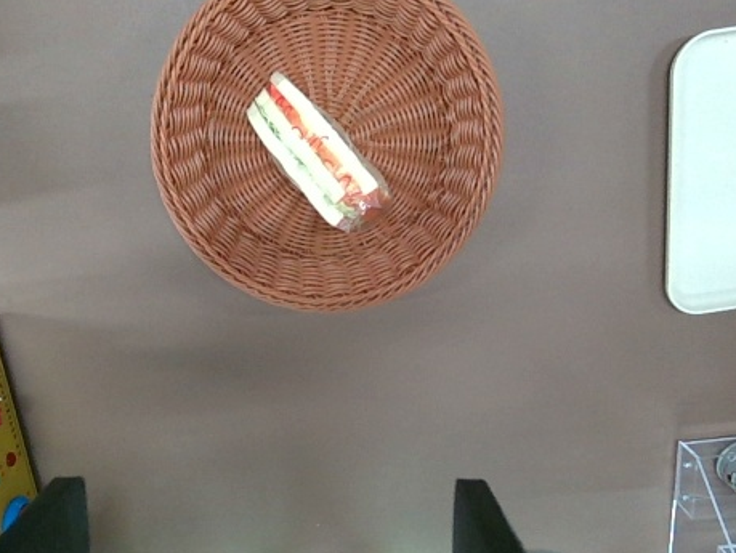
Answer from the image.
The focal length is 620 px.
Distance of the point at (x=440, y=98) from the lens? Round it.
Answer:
56 cm
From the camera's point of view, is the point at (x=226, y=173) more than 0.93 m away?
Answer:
no
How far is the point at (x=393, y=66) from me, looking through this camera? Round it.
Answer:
54 cm
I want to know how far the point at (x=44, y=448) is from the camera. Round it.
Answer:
64 cm
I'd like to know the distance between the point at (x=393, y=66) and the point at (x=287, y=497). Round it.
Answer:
46 cm
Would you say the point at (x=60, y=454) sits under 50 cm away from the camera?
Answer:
no
